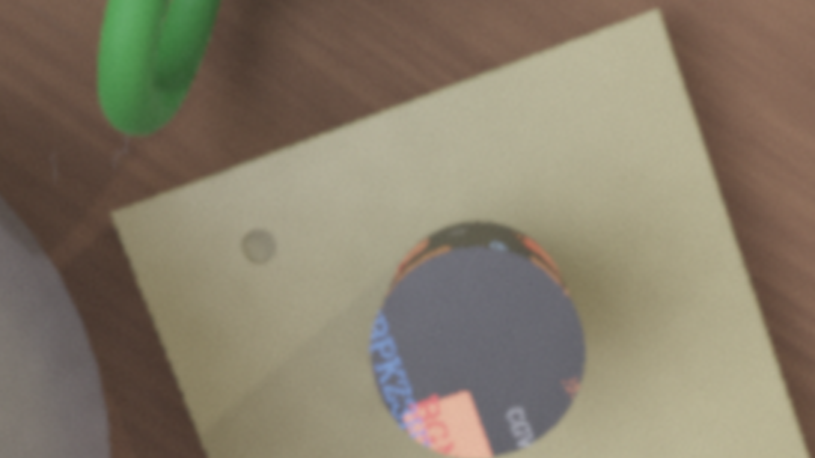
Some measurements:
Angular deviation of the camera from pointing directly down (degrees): 7
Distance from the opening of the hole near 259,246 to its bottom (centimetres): 0.3
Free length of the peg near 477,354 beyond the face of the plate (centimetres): 4.6
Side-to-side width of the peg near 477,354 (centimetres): 3.8
